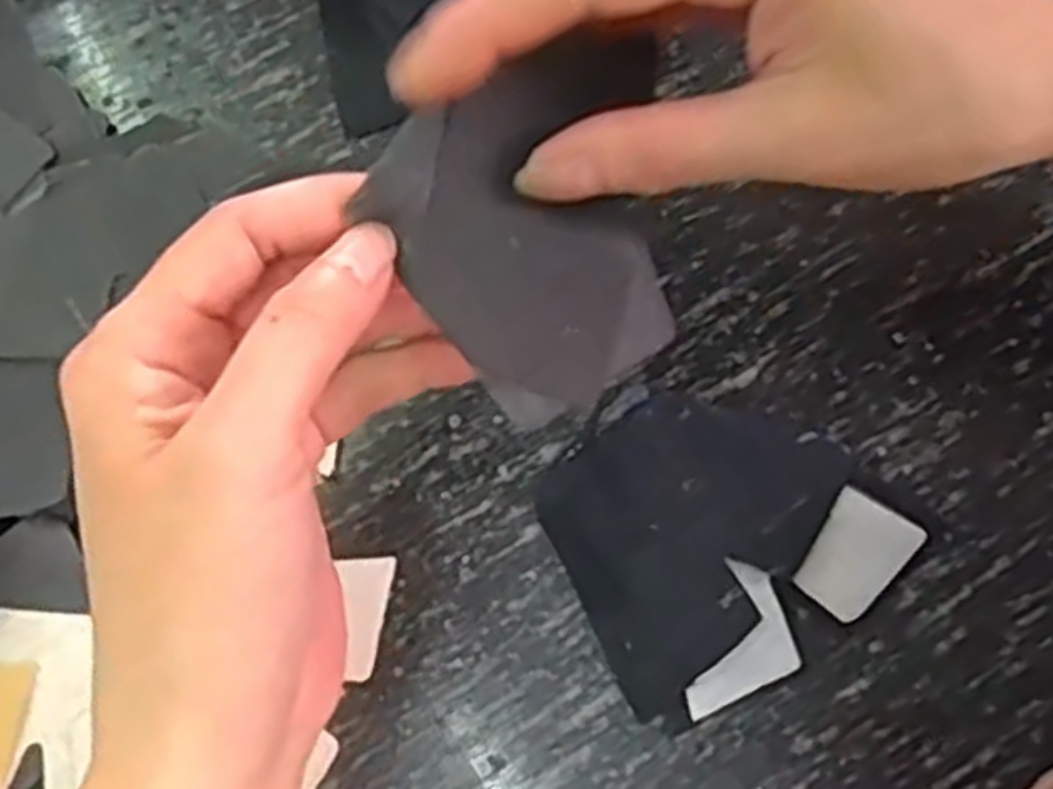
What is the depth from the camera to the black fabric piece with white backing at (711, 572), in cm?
31.1
